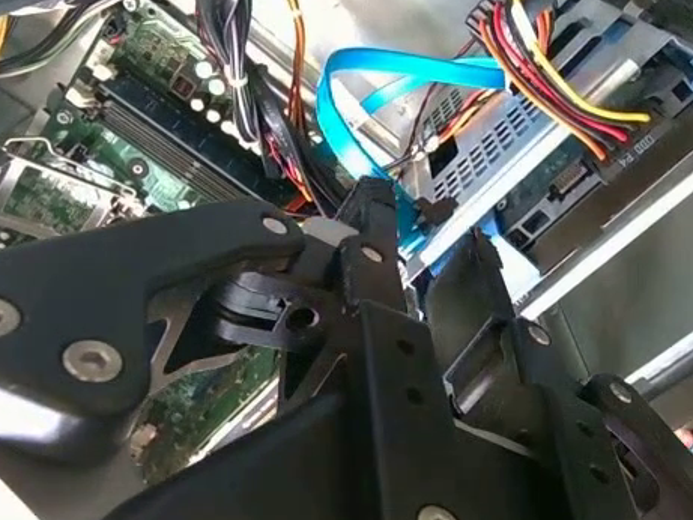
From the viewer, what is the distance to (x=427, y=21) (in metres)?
0.300

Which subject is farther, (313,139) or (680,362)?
(313,139)

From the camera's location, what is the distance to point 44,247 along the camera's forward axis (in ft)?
0.263

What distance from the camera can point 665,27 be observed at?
0.169 m

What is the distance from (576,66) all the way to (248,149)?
7.03 inches

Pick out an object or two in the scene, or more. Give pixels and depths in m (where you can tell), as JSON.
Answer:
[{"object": "looping blue wire", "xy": [406, 65]}, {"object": "disk", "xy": [571, 182], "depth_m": 0.177}]

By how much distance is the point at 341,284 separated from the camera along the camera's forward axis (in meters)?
0.108

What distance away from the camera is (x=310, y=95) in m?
0.285

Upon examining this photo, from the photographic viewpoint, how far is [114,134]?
31.6 centimetres

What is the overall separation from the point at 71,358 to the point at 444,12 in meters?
0.277

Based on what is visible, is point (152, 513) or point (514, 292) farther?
point (514, 292)

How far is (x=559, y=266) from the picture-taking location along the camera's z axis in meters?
0.194

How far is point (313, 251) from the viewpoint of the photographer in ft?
0.372

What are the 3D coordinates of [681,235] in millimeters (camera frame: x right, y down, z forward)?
(143, -11, 245)

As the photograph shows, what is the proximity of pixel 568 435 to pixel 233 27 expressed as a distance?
193 mm

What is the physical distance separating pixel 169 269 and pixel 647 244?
0.237 metres

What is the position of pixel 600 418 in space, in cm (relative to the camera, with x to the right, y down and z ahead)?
(4.1, 2.6, 9.4)

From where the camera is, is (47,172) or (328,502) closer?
(328,502)
